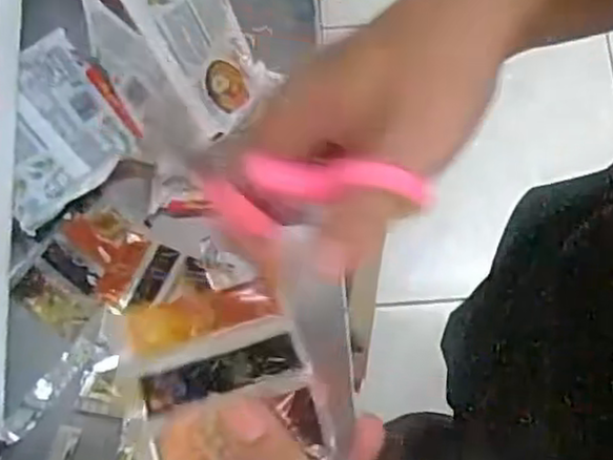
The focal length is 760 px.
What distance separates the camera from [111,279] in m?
0.572

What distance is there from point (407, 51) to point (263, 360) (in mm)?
127

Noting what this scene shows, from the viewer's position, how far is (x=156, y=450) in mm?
272

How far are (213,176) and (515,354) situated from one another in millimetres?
259

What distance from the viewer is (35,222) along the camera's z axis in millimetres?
567

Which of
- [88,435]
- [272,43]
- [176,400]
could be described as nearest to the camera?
[176,400]

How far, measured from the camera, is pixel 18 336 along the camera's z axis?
0.564 meters

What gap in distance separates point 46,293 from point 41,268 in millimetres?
19

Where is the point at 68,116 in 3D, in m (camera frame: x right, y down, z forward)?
(-0.182, -0.088, 0.607)

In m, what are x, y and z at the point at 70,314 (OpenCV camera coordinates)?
(-0.170, 0.062, 0.568)

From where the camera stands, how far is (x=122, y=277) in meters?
0.573

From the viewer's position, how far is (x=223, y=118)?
1.783ft

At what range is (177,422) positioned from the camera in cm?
27.4

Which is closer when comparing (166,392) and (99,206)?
(166,392)

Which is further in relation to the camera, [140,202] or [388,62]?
[140,202]

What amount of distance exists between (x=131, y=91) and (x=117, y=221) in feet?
0.319

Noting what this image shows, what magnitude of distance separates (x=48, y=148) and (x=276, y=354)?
37.0cm

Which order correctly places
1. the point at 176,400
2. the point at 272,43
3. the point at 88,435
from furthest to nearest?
1. the point at 272,43
2. the point at 88,435
3. the point at 176,400

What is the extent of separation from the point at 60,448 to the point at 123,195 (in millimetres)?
187

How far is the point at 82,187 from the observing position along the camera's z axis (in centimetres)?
57.5

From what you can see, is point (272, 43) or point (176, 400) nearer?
point (176, 400)

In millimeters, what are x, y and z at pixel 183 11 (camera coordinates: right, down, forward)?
(-88, -159, 567)

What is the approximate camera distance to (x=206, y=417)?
0.897 ft
